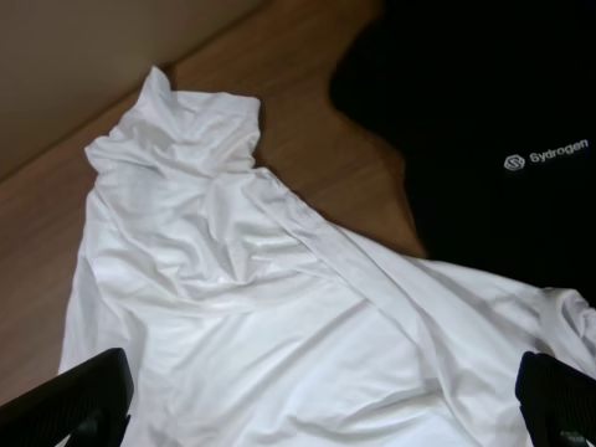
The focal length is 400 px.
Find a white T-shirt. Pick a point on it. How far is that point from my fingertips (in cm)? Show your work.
Where the fingertips would meet: at (331, 370), depth ≈ 9.5 cm
White T-shirt: at (307, 339), depth ≈ 43.9 cm
Ahead = object depth − fingertip depth = 43.9 − 9.5 = 34.4 cm
Right of the fingertips ≈ -2.7 cm
Down from the fingertips ≈ 9.3 cm
Straight-line distance = √(ahead² + right² + down²) = √(34.4² + (-2.7)² + 9.3²) = 35.7 cm
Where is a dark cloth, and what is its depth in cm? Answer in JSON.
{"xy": [483, 81], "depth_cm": 42.0}
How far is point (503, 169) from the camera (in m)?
0.411
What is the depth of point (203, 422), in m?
0.451
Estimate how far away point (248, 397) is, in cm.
44.5
